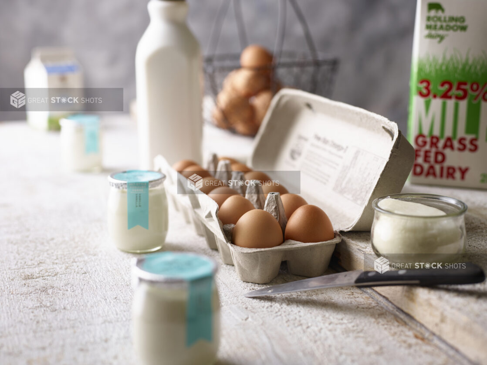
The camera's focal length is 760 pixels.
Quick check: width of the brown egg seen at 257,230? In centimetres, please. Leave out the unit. 4.4
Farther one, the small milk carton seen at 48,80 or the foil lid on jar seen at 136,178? small milk carton
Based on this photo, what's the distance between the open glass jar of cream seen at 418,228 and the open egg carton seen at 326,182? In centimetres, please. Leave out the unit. 22.5
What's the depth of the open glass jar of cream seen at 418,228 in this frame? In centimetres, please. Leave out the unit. 63.9
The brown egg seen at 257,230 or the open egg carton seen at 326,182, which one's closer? brown egg
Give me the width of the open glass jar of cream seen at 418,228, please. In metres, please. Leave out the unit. 0.078
